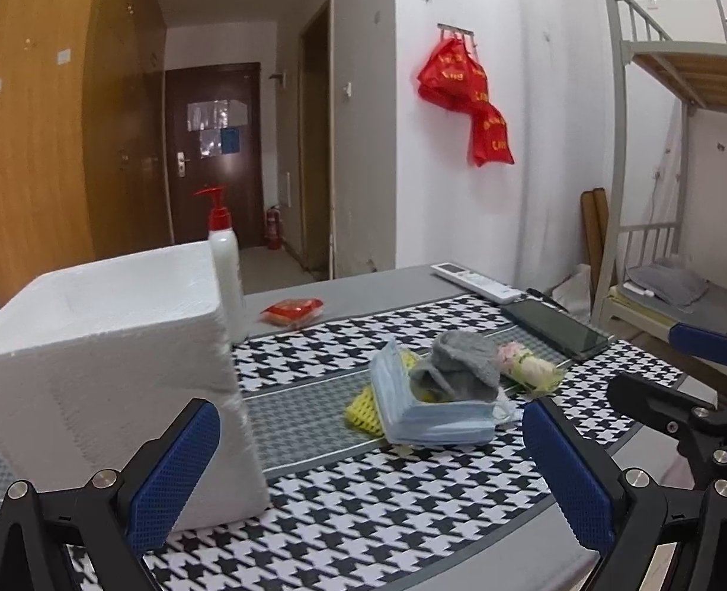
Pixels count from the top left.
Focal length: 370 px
From the viewpoint of this photo, the spot at pixel (176, 138) is 3.1m away.
From where the picture was taken, the spot at pixel (307, 250) is about 3.0m away.
Comparing the spot at pixel (550, 136) with the spot at pixel (268, 61), the nearer to the camera is the spot at pixel (550, 136).
The camera sees the spot at pixel (308, 385) at a depth of 0.4m.
Between the spot at pixel (300, 92) and the spot at pixel (131, 39), the one closer to the camera is the spot at pixel (131, 39).
